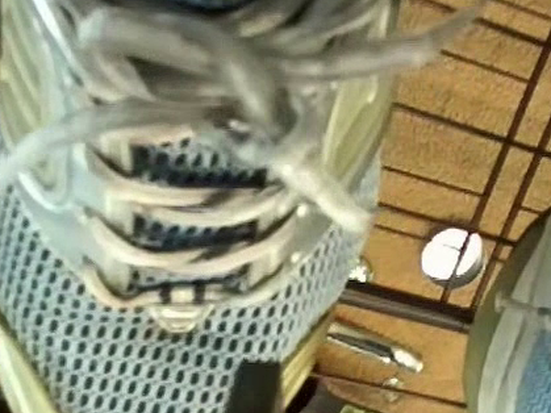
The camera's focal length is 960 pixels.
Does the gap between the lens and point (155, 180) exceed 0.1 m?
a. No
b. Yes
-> b
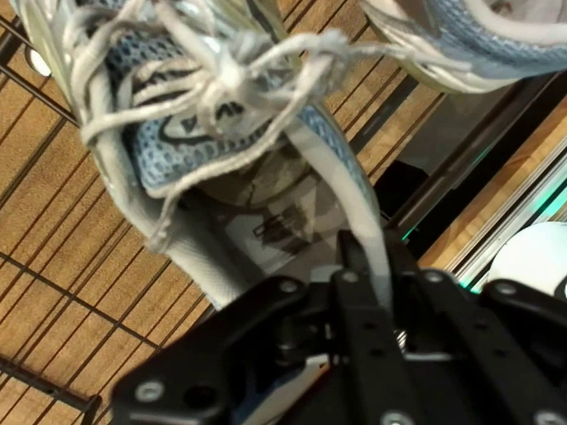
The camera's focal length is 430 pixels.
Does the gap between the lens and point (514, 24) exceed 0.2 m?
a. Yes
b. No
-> b
